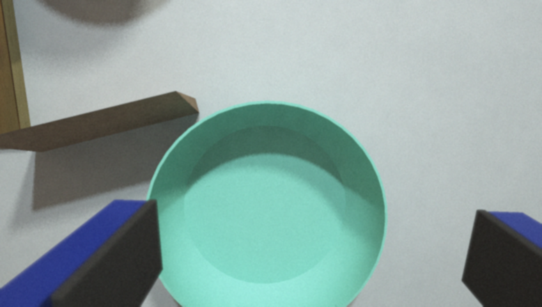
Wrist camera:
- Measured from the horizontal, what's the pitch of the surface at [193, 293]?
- 79°
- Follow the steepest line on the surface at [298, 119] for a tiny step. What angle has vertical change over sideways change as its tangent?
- 60°
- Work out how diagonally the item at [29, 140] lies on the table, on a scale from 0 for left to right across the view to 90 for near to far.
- 14°
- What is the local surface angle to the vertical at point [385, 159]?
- 90°
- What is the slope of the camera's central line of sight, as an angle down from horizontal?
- 83°
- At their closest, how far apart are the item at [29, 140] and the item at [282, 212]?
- 0.013 metres
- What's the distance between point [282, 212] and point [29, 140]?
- 0.157 metres
